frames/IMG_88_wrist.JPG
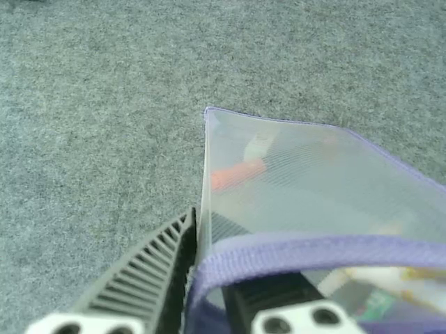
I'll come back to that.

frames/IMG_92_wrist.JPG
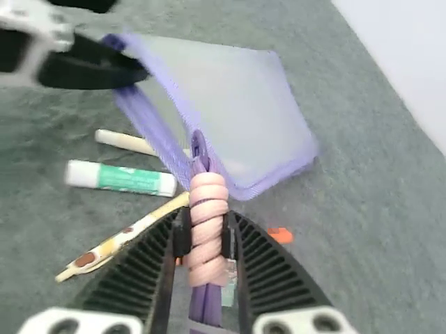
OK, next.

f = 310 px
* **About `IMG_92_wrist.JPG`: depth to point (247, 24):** 39 centimeters
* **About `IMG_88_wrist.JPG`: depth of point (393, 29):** 34 centimeters
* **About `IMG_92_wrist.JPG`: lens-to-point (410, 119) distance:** 46 centimeters
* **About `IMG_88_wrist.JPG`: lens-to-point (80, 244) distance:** 25 centimeters
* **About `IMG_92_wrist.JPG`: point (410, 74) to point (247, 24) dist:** 24 centimeters
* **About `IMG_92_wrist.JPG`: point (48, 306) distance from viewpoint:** 22 centimeters
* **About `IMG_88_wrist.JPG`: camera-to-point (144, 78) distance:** 30 centimeters
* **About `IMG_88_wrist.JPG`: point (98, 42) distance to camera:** 31 centimeters
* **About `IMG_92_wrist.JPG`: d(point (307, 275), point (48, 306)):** 21 centimeters
